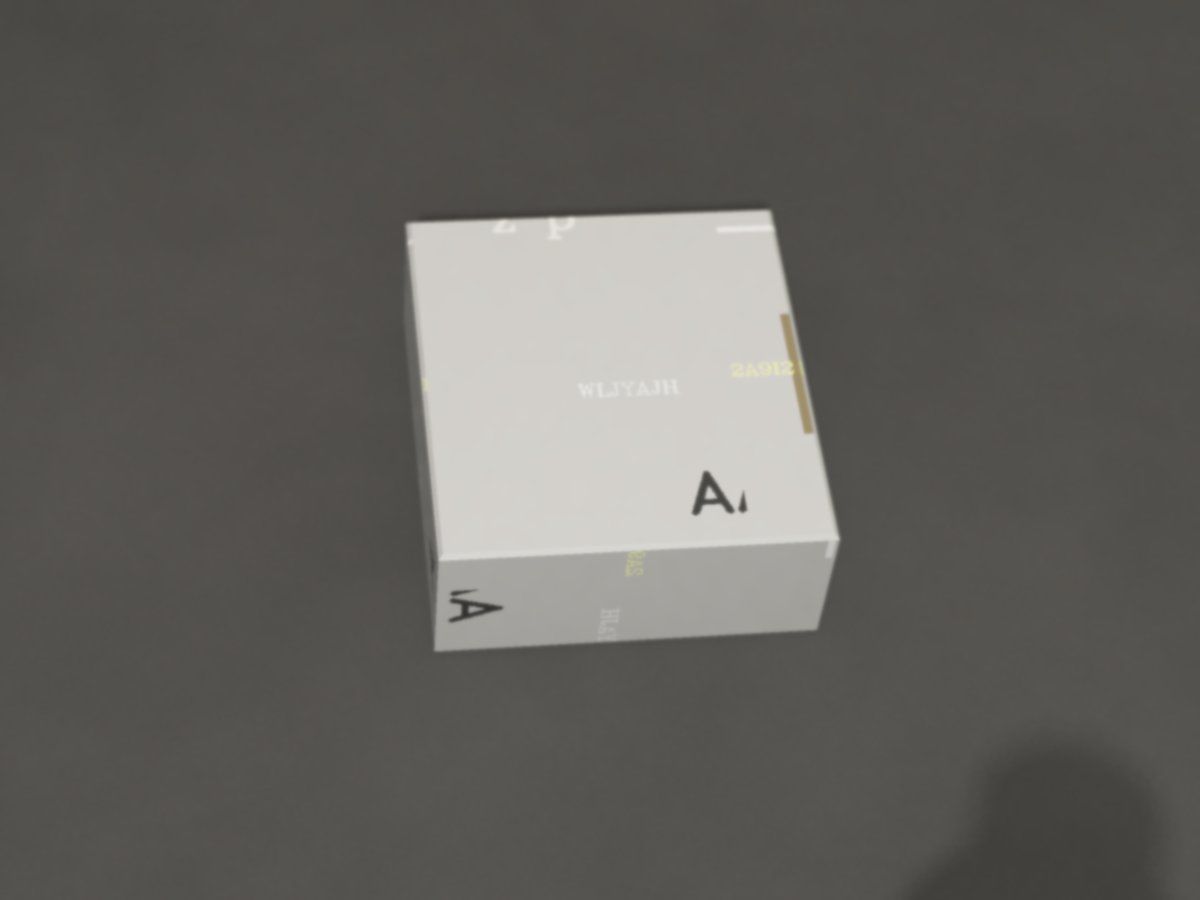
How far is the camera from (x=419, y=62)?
0.56 metres

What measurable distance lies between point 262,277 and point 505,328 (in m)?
0.07

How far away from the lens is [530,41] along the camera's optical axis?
565 millimetres

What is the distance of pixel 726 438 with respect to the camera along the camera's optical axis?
18.27 inches

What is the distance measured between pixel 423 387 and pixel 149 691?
0.07 meters

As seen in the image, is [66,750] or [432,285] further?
[432,285]

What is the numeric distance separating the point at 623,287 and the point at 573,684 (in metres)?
0.07

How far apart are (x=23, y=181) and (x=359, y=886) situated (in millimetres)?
174

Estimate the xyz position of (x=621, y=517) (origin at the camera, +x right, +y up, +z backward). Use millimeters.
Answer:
(4, -12, -452)

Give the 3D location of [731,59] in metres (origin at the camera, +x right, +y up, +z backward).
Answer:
(0.029, 0.085, -0.566)

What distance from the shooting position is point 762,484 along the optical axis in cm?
45.8

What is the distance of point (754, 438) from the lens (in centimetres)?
46.5

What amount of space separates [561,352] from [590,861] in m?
0.09

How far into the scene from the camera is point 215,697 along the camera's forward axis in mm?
458

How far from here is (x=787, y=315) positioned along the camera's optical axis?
48.3cm

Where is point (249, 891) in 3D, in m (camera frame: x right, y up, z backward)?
(-0.058, -0.074, -0.436)

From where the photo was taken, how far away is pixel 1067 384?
1.696 feet

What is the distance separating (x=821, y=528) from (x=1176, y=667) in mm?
76

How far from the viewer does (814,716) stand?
0.47 metres
